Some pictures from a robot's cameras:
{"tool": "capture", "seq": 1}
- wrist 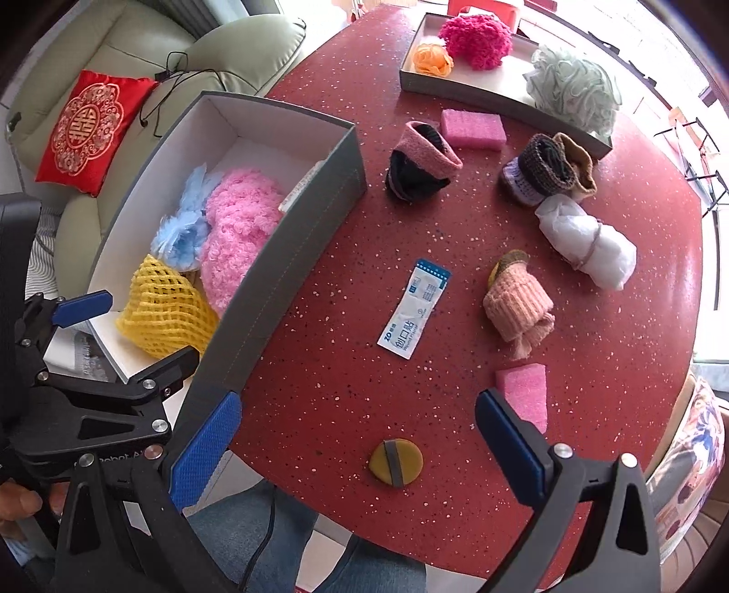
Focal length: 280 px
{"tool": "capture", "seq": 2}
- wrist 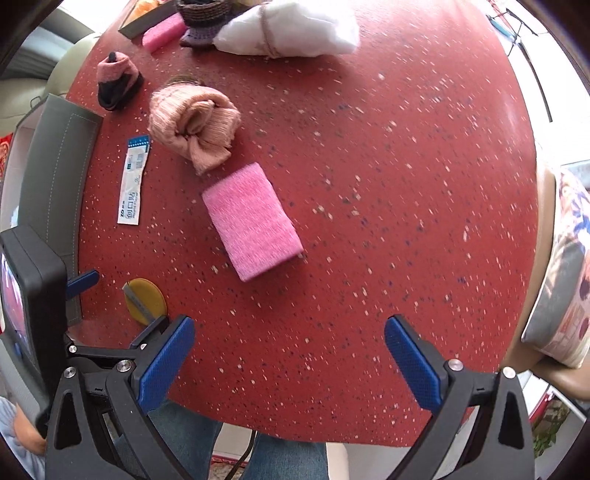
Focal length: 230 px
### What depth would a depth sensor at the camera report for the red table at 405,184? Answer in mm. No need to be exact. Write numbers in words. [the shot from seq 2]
One hundred fifty millimetres

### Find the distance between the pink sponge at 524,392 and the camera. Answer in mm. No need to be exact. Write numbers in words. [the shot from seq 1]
Two hundred four millimetres

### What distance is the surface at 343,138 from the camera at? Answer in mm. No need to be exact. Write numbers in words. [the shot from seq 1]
One hundred sixty-five millimetres

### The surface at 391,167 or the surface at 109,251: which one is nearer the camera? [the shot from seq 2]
The surface at 391,167

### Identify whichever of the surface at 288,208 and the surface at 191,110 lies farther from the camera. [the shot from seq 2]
The surface at 288,208

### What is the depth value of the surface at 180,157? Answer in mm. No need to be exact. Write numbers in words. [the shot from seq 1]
Two hundred thirty millimetres

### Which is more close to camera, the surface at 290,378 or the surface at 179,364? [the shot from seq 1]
The surface at 179,364

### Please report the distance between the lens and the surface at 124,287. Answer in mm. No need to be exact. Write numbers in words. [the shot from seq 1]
Two hundred fifty-two millimetres

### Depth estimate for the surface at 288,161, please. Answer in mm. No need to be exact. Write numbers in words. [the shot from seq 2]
One hundred fifty-seven millimetres

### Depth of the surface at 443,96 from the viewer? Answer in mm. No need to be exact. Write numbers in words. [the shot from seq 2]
One hundred thirty-four millimetres

